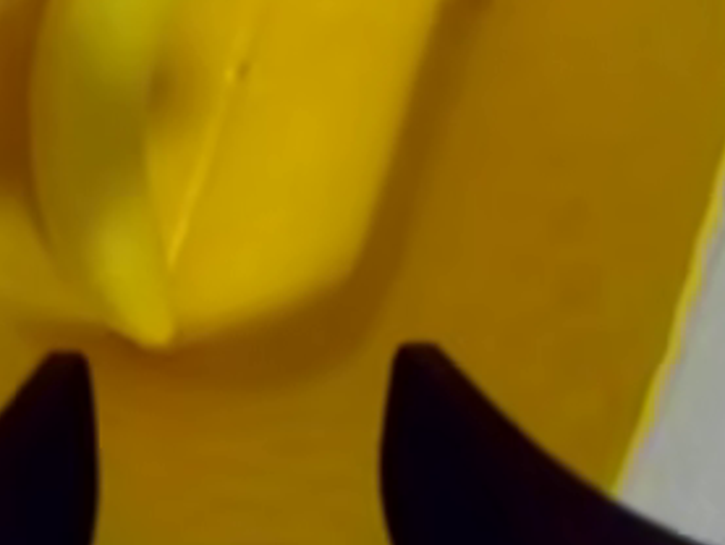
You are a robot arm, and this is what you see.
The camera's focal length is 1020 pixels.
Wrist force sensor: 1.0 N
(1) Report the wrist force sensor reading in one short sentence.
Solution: The wrist force sensor reads 1.0 N.
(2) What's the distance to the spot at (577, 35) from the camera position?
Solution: ~254 mm
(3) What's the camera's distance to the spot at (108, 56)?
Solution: ~278 mm
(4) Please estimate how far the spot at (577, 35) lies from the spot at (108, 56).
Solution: ~131 mm
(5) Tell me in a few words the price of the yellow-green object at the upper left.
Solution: Can't tell its price from the photo
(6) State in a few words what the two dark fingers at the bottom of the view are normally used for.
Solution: Grasping and holding objects
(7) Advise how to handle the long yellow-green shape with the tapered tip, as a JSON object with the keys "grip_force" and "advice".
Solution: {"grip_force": "gentle", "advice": "Close slowly around its sides and avoid pressing on the tapered tip."}
